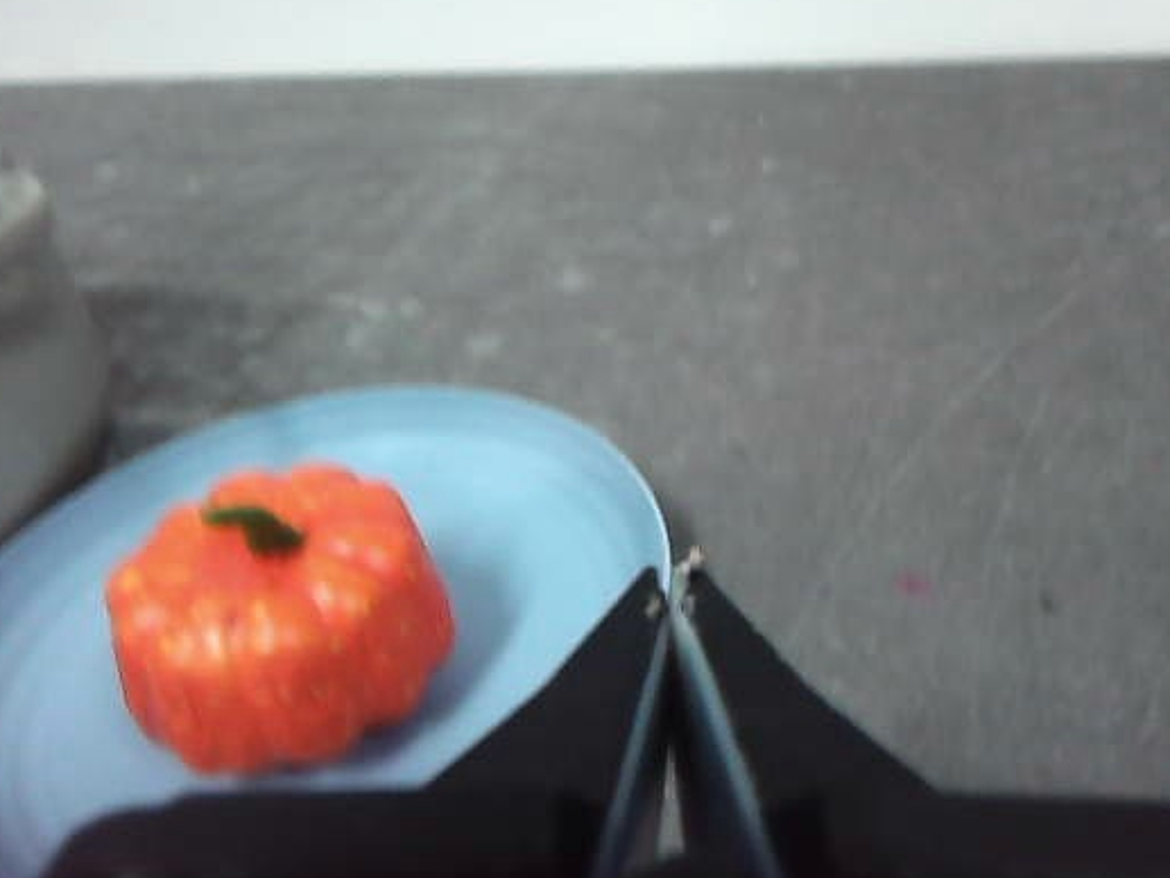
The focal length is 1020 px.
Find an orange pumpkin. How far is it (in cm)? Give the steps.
Position in the image: (279, 614)
Edge pixels: (206, 501), (347, 746)
Size in the image = √((347 − 206)² + (746 − 501)²) = 283 px
Actual size ≈ 6.7 cm
Depth = focal length × actual size ÷ size in the image = 1020 × 6.7 ÷ 283 = 24.1 cm
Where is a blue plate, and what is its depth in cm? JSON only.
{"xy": [542, 523], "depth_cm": 32.6}
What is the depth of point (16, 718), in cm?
27.5
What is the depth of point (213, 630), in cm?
23.0
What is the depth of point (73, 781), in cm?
26.0
